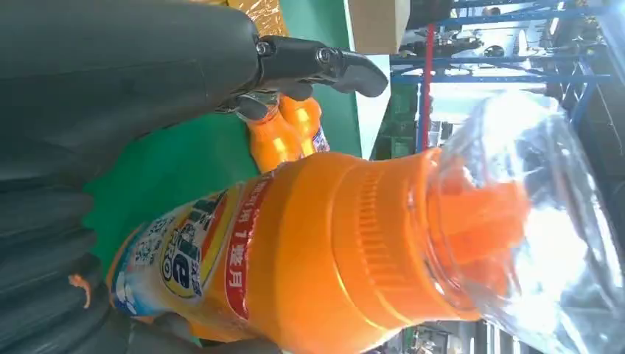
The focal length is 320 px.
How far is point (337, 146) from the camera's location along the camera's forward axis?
885 mm

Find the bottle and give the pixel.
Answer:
(317,250)

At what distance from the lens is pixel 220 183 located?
40.9cm
